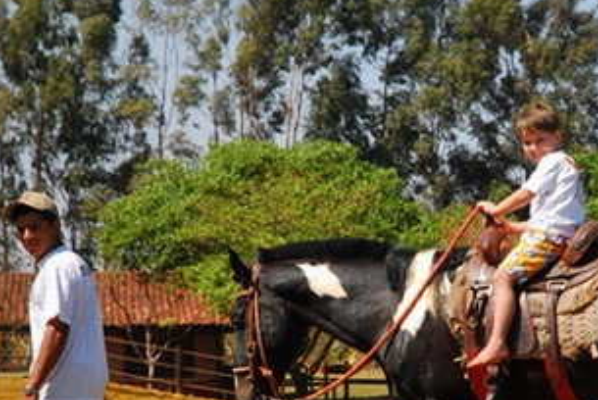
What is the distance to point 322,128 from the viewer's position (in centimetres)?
7028

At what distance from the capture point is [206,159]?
174 ft

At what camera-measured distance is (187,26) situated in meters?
70.4

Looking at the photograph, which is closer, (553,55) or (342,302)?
(342,302)

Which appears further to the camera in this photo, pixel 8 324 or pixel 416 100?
pixel 416 100

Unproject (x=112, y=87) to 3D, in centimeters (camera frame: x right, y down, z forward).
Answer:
(-944, -572, 7029)

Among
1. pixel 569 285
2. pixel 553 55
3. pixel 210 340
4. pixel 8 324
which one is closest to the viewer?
pixel 569 285

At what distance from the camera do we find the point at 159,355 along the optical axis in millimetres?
44442

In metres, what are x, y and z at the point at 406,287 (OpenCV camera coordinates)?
(0.69, 0.56, 8.70)

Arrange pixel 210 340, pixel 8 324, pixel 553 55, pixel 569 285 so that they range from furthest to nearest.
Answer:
pixel 553 55
pixel 210 340
pixel 8 324
pixel 569 285

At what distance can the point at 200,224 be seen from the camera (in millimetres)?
46437

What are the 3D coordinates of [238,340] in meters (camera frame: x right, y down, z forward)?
(-0.41, 0.94, 9.14)

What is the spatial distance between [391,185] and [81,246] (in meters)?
26.3

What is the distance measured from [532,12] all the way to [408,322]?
209ft

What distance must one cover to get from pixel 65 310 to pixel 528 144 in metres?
3.06

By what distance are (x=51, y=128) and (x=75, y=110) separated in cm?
206

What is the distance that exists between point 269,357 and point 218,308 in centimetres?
3514

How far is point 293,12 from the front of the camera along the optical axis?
70691 millimetres

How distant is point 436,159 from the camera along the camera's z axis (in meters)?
71.3

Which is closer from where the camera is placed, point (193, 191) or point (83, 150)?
point (193, 191)

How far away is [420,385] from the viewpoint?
27.5 ft

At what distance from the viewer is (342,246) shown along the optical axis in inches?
358

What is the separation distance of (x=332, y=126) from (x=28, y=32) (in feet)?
51.6
